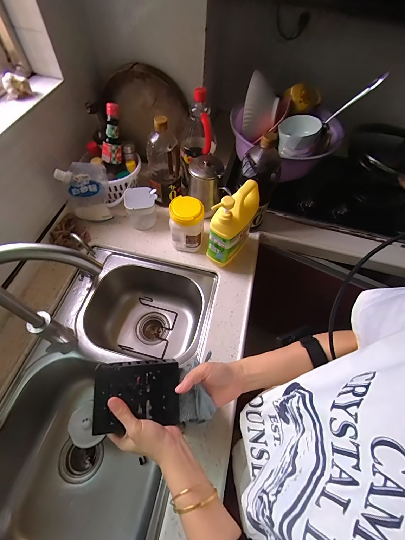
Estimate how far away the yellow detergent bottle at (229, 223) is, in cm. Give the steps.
Opposite edges: (252, 179), (219, 266)
Real size ≈ 23.9 cm
Apparent size = √((252 − 219)² + (266 − 179)²) = 93 px
Focal length ≈ 250 px
Depth = focal length × real size ÷ apparent size = 250 × 23.9 ÷ 93 = 64.2 cm
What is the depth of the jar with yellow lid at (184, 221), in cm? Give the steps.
Opposite edges: (186, 196), (186, 252)
Real size ≈ 15.8 cm
Apparent size = 252 − 196 = 56 px
Depth = focal length × real size ÷ apparent size = 250 × 15.8 ÷ 56 = 70.5 cm
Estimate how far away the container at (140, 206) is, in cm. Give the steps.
Opposite edges: (140, 187), (140, 230)
Real size ≈ 13.1 cm
Apparent size = 230 − 187 = 43 px
Depth = focal length × real size ÷ apparent size = 250 × 13.1 ÷ 43 = 76.2 cm
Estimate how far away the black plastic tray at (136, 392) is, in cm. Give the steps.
Opposite edges: (93, 398), (179, 398)
Real size ≈ 13.4 cm
Apparent size = 179 − 93 = 86 px
Depth = focal length × real size ÷ apparent size = 250 × 13.4 ÷ 86 = 39.0 cm
